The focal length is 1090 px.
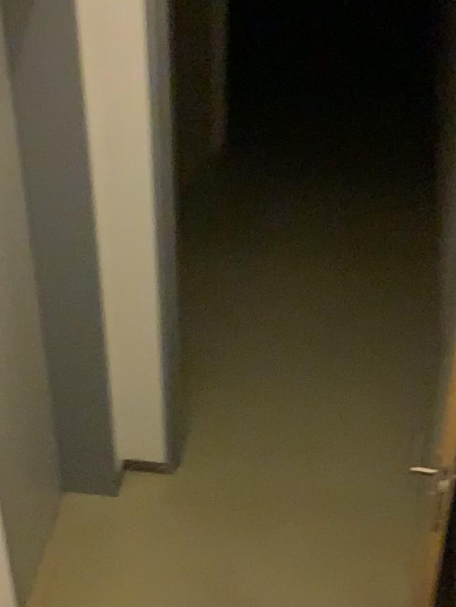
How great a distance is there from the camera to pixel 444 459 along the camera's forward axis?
8.44 ft

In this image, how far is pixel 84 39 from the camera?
9.86 feet

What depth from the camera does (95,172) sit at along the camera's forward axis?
3.20m

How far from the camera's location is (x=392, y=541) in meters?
3.75

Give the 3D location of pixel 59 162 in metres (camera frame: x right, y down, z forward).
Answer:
(-0.49, -0.41, 3.15)

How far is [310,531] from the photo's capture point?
3.80 metres

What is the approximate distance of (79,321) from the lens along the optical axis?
3481 millimetres

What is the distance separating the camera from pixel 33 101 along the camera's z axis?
3.03 metres

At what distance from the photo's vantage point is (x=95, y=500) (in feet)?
12.7

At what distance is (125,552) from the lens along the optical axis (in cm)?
372
